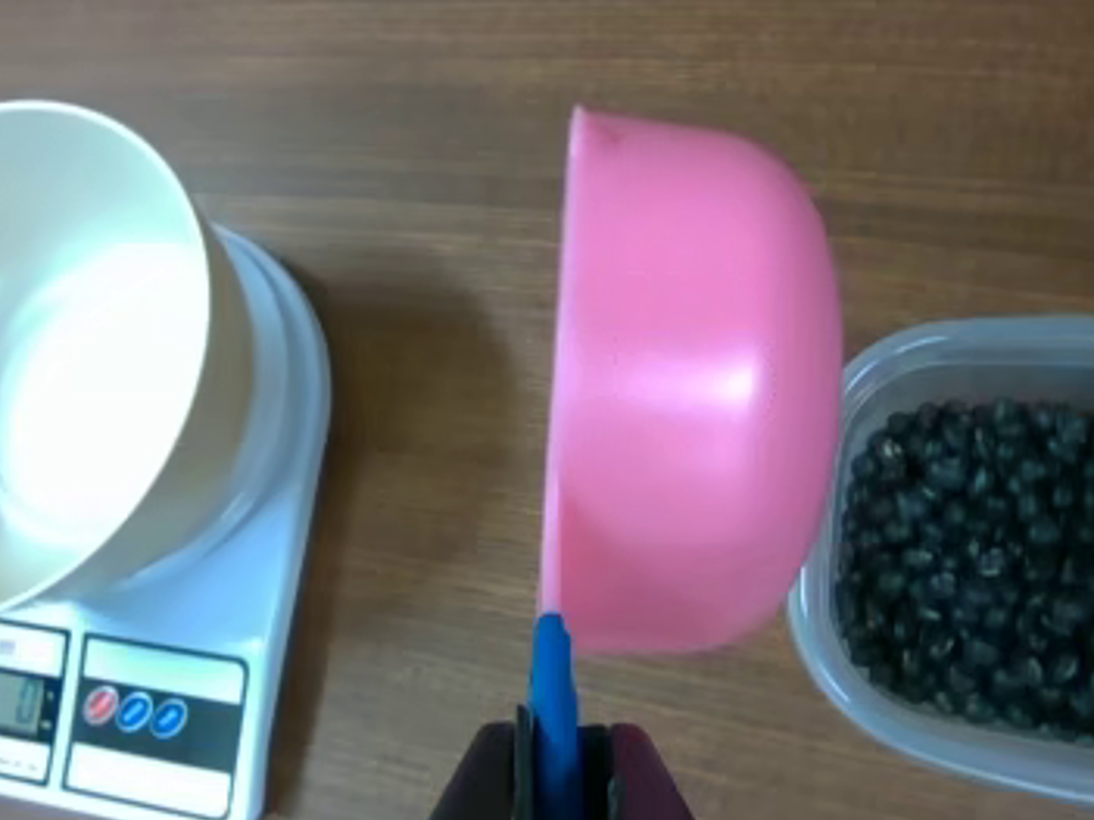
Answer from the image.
what is distance of the scale located at (88, 703) to the camera
Answer:
14.1 in
The pink scoop located at (696, 300) length?
Answer:
2.3 in
I'd like to know the width of the pink scoop located at (696, 300).
Answer:
1.2 in
What's the distance to the pink scoop located at (696, 300) from the camera position?
Answer:
4.2 in
